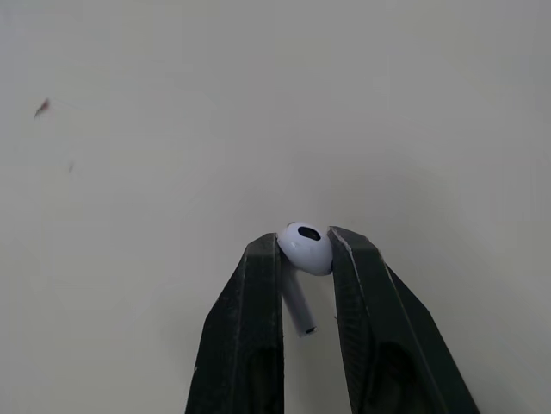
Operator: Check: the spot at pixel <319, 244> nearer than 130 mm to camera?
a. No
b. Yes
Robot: b
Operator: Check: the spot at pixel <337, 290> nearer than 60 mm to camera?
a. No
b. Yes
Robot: a
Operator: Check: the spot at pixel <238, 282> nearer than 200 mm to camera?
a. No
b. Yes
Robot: b
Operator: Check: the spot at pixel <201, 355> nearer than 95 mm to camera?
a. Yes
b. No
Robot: a
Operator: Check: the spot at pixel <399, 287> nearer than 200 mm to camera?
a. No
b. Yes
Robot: b
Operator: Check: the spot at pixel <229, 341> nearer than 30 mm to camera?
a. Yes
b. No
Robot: b
